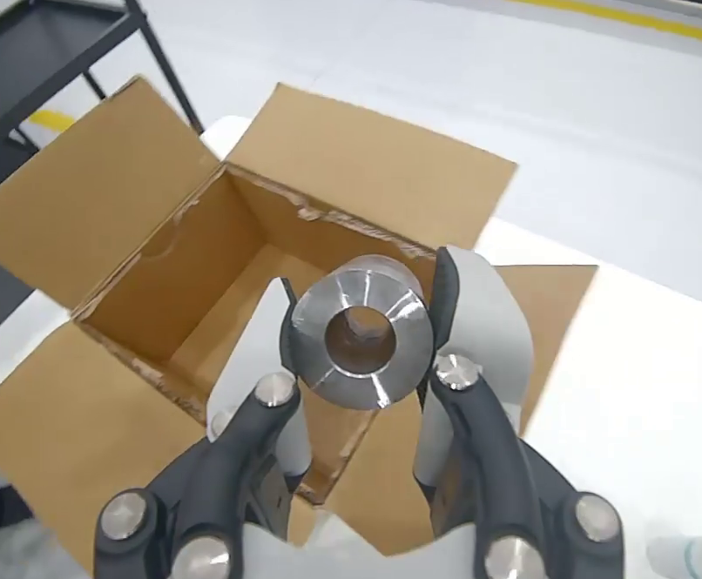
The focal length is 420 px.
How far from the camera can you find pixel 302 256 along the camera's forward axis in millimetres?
584

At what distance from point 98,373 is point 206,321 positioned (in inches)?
7.77

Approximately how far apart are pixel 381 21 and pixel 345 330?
226.2 centimetres

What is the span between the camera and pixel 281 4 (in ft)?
6.954

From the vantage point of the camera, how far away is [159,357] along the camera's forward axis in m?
0.544

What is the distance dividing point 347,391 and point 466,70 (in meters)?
1.925

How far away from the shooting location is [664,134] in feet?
4.606

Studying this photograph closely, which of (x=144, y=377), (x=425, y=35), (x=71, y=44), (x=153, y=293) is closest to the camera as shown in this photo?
(x=144, y=377)

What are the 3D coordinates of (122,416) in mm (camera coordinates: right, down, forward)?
(-184, 104, 356)

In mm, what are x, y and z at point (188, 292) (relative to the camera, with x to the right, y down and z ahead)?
(-203, 8, 538)

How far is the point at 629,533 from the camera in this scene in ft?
1.305

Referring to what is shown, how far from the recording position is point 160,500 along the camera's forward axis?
7.8 cm

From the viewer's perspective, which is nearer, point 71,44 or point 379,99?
point 71,44

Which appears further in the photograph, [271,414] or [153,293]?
[153,293]

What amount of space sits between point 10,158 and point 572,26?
2.274m

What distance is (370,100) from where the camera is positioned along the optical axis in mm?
1678

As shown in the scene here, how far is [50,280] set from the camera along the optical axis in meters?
0.408

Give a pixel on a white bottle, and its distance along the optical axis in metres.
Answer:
[699,558], 0.325 metres
